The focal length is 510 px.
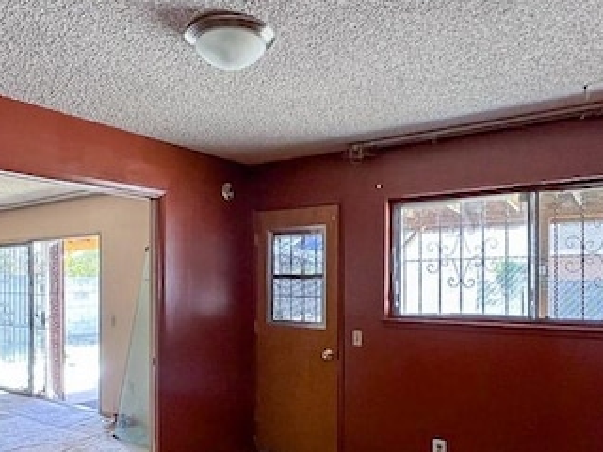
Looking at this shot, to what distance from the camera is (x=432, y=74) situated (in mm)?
2458

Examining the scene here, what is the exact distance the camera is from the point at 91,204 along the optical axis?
5459 millimetres

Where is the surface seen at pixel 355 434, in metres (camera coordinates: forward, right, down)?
(3.48, 0.37, 1.49)

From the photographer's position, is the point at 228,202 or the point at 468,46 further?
the point at 228,202

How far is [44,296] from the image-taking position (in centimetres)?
609

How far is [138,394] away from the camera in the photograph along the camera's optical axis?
4529mm

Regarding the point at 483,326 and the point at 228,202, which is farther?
the point at 228,202

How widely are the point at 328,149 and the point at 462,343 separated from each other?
162 centimetres

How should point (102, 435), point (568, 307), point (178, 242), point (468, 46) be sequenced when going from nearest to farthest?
1. point (468, 46)
2. point (568, 307)
3. point (178, 242)
4. point (102, 435)

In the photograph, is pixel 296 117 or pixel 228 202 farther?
pixel 228 202

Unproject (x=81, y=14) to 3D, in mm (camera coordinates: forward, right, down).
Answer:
(1833, -777, -730)

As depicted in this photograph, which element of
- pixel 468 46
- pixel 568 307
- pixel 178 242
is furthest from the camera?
pixel 178 242

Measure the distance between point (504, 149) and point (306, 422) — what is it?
91.0 inches

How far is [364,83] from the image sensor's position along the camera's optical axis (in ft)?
8.41

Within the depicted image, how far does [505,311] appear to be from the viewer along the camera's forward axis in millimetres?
3118

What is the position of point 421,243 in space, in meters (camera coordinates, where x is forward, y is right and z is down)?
(3.49, 0.79, 0.15)

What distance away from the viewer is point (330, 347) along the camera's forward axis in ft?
12.0

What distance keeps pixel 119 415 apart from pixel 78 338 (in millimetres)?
1748

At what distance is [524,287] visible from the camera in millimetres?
3081

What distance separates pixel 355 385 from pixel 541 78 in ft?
7.16

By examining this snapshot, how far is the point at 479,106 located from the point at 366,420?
2123mm

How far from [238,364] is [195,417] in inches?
22.7

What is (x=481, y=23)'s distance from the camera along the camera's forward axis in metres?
2.00
